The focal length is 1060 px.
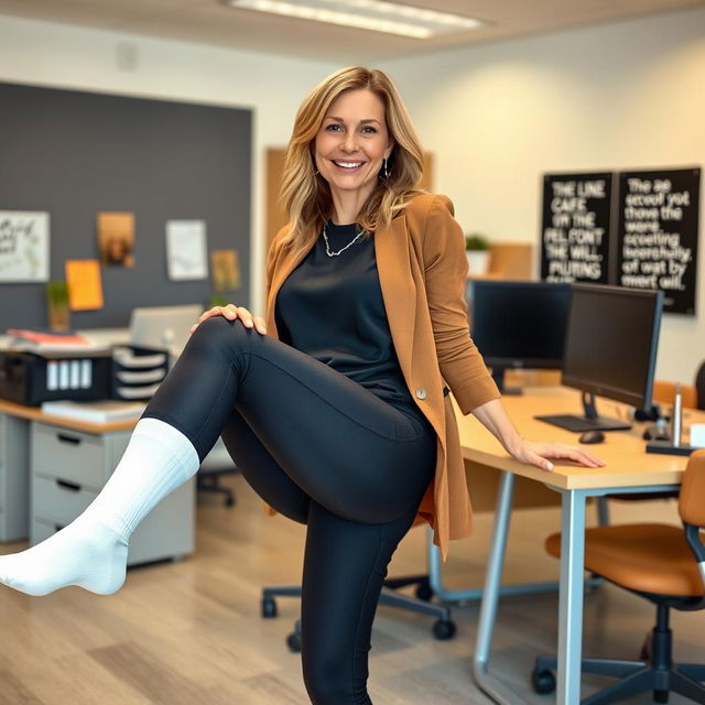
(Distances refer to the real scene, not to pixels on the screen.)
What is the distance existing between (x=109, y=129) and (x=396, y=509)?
4.99 m

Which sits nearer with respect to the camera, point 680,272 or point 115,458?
point 115,458

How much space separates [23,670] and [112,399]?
160cm

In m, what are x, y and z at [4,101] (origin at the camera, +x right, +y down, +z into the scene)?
(-1.96, -1.41, 5.95)

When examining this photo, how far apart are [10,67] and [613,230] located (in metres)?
3.57

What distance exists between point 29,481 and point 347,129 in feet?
10.2

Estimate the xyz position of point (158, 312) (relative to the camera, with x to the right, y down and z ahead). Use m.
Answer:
(-0.99, -0.20, 5.36)

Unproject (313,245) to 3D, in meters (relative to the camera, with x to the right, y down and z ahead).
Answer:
(-0.08, -0.21, 2.10)

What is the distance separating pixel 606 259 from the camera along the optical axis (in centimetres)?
617

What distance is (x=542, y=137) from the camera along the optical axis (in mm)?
6500

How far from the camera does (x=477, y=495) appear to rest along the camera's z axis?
3896mm

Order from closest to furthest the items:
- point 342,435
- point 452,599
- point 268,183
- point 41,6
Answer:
point 342,435
point 452,599
point 41,6
point 268,183

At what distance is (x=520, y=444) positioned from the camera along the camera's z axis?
2.38m

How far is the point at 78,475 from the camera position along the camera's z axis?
4.23 meters

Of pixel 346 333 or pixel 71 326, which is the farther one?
pixel 71 326

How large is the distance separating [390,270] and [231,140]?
523cm

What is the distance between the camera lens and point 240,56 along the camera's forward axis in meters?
6.97

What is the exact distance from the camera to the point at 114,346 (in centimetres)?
485

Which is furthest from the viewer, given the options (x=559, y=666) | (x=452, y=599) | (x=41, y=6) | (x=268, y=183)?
(x=268, y=183)

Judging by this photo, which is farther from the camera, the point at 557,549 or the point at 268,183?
the point at 268,183

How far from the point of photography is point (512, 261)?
21.8 feet

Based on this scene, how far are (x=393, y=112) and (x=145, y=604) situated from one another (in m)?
2.37

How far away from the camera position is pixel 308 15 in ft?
19.1
